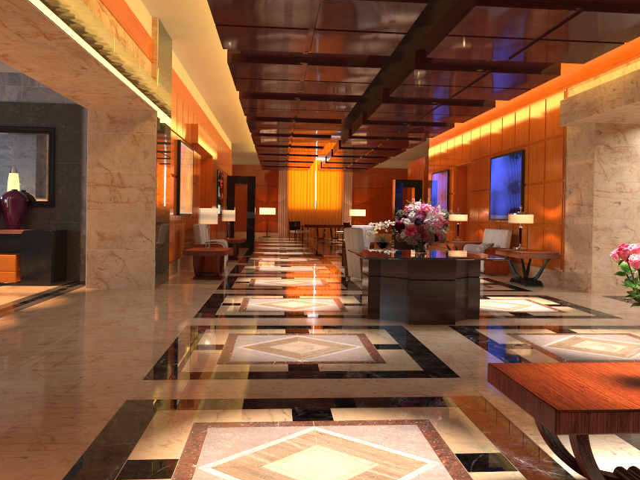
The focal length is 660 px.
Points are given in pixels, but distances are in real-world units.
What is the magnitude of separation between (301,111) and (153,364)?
8939mm

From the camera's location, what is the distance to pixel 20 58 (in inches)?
269

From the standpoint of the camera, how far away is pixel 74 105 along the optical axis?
11.2 meters

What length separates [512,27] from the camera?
712 centimetres

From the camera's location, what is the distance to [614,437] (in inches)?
140

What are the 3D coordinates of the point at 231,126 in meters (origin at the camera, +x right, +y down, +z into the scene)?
(-3.04, -3.91, 22.69)

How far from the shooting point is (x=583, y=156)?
10779 millimetres

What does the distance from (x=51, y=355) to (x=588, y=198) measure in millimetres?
8448

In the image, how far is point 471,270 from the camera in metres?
7.64

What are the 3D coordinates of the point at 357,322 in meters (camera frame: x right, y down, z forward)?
(0.42, 0.91, 7.34)

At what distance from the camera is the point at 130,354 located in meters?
5.56

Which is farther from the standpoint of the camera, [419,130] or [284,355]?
[419,130]

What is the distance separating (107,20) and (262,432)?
5694 mm

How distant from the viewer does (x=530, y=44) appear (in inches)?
311

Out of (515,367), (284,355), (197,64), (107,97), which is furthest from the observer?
(197,64)

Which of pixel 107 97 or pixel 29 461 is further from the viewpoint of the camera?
pixel 107 97

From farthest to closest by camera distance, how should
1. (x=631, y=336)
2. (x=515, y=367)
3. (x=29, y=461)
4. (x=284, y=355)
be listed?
(x=631, y=336)
(x=284, y=355)
(x=29, y=461)
(x=515, y=367)

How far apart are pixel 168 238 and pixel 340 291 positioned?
10.7 ft

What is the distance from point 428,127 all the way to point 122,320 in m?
9.89

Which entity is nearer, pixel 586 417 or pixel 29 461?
pixel 586 417

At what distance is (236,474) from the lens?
9.97ft

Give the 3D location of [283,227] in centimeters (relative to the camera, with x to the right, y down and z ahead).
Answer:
(-190, -65, 3457)

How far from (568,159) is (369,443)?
30.1ft
